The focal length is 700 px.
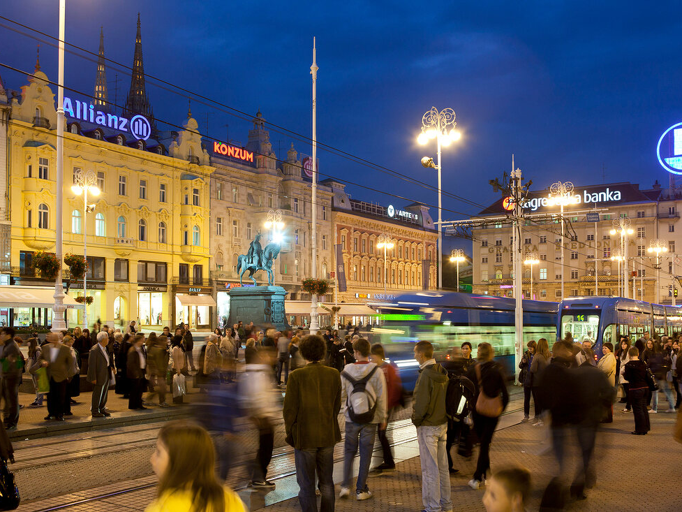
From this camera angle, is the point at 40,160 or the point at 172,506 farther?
the point at 40,160

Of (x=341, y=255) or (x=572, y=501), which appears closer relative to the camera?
(x=572, y=501)

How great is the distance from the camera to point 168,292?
5570 centimetres

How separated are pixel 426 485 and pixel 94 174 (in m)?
37.6

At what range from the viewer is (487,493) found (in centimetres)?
328

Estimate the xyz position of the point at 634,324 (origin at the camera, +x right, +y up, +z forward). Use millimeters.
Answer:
(12101, -2824, 28556)

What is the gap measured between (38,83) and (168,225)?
14.7 meters

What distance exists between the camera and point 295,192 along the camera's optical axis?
224 feet

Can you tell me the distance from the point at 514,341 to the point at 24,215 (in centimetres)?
3419

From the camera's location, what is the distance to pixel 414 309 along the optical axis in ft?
66.3

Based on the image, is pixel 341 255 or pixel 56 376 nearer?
pixel 56 376

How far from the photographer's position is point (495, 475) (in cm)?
325

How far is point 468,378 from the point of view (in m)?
9.36

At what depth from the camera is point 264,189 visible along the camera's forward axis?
64880 mm

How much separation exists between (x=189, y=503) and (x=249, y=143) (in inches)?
2727

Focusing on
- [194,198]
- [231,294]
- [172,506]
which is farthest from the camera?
[194,198]

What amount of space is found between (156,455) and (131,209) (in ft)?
173

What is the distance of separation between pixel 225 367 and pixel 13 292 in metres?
29.1

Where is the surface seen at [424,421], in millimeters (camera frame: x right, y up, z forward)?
(886, -1750, 7371)

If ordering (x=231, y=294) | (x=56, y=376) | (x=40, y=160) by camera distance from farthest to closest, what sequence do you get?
1. (x=40, y=160)
2. (x=231, y=294)
3. (x=56, y=376)

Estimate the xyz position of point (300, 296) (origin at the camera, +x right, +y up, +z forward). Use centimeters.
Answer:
(-396, -397, 6862)

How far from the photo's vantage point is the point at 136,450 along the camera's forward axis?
37.9 ft

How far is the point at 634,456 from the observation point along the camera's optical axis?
35.1 ft
